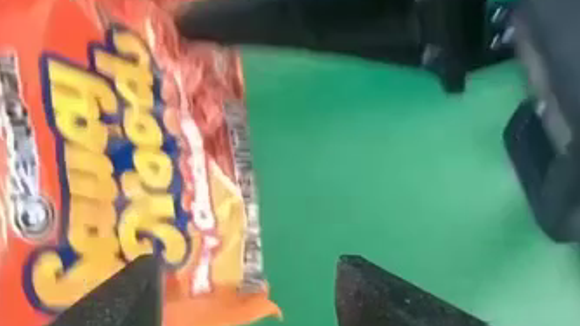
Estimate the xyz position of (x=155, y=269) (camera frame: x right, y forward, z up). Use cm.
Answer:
(-2.4, 9.6, -1.9)

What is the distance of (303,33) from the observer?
0.523ft

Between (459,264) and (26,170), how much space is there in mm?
291

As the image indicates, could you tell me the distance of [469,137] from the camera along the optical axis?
0.385m

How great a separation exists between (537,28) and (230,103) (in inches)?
4.33

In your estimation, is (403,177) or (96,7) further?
(403,177)

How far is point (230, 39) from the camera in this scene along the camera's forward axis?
0.162 meters

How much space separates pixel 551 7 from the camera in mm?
105

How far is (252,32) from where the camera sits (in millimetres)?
160

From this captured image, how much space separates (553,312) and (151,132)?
38.6 centimetres

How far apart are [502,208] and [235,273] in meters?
0.277

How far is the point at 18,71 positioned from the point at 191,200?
6.3 centimetres

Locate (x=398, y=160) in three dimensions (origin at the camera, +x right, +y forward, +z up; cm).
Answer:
(5.8, 32.6, 0.1)

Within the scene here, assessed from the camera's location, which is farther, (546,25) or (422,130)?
(422,130)

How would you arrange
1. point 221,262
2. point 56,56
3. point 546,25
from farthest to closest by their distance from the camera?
point 221,262 → point 56,56 → point 546,25

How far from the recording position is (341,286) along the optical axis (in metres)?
0.105

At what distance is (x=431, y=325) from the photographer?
0.254 feet

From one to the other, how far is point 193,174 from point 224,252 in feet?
0.089

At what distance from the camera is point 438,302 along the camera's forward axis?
0.283 ft

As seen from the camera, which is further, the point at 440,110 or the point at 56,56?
the point at 440,110

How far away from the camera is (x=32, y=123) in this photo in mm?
134

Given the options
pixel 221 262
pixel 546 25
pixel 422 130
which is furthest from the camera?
pixel 422 130

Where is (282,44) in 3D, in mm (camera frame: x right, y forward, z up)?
(-3, 163, 34)
